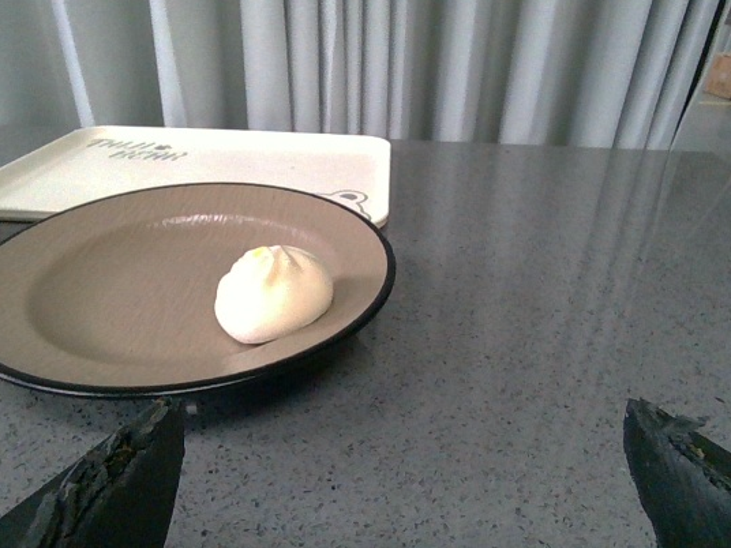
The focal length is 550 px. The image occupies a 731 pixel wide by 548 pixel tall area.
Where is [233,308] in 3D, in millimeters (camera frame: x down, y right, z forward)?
(16, -62, 252)

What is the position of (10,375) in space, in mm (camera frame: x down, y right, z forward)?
(39, -136, 200)

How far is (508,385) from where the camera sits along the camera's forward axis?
0.931 feet

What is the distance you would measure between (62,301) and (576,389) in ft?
0.909

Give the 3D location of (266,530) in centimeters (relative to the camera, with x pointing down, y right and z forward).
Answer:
(9.8, -3.7, 20.1)

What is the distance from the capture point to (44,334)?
0.247 metres

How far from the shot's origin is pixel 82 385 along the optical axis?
0.200m

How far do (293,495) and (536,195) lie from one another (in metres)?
0.420

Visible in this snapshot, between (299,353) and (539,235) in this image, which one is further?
(539,235)

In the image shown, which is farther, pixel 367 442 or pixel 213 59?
pixel 213 59

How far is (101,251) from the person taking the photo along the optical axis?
1.084 feet

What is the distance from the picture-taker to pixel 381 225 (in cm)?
44.8

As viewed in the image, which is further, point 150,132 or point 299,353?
point 150,132

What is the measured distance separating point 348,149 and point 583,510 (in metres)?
0.503

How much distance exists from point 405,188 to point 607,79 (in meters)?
0.325

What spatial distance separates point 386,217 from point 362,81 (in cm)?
30.4

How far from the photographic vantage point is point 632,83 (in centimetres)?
67.8

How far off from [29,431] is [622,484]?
0.869 feet

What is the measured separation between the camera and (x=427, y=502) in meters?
0.216

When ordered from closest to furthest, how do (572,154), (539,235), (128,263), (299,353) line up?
(299,353) < (128,263) < (539,235) < (572,154)

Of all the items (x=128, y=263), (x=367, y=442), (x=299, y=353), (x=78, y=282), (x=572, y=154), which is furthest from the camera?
(x=572, y=154)

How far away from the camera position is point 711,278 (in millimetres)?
398

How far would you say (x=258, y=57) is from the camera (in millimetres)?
663
